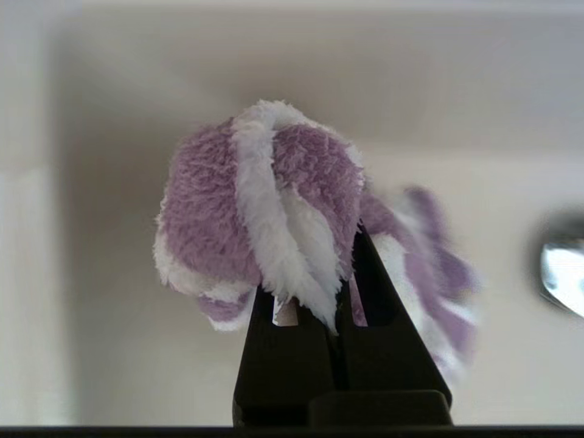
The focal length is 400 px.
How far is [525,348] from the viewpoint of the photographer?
28.5 cm

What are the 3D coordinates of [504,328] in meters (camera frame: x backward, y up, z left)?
(-0.283, -0.078, -0.151)

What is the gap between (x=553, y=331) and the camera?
0.938 feet

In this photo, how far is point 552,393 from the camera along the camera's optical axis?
287 millimetres

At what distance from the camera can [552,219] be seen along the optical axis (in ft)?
0.91

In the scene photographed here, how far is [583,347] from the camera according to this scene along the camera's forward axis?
285 mm

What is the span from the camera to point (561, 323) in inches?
11.26

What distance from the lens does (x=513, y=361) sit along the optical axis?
0.933ft

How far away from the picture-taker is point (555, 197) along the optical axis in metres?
0.28

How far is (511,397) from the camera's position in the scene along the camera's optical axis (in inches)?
11.27
